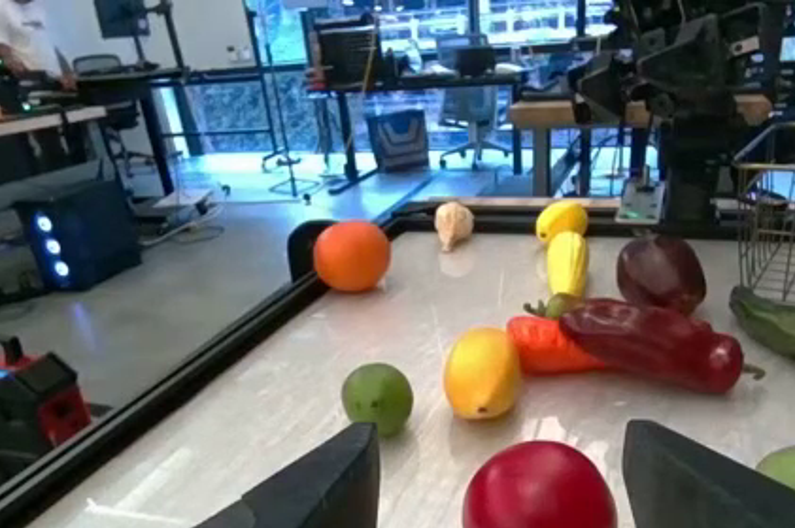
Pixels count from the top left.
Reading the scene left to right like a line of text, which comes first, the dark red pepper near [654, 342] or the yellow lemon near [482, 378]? the yellow lemon
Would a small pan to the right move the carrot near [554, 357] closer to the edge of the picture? no
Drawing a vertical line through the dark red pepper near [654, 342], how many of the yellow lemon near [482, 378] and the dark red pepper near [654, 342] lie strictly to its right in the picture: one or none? none
